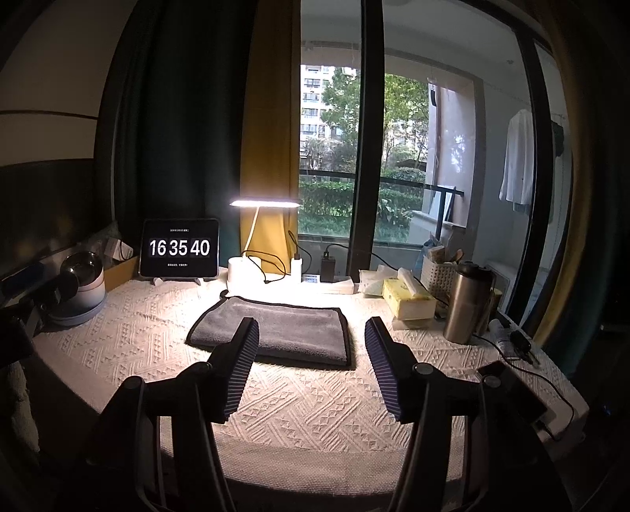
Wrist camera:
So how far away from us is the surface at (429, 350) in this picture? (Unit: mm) Depth: 411 millimetres.
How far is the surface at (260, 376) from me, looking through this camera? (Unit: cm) Maybe 34.4 centimetres.
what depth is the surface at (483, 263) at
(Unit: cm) Its depth is about 203.5 centimetres.
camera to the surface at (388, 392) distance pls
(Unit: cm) 7.8 centimetres from the camera.
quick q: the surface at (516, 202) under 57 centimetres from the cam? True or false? False.
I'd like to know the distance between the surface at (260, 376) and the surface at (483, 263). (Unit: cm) My estimate is 249.8 centimetres.
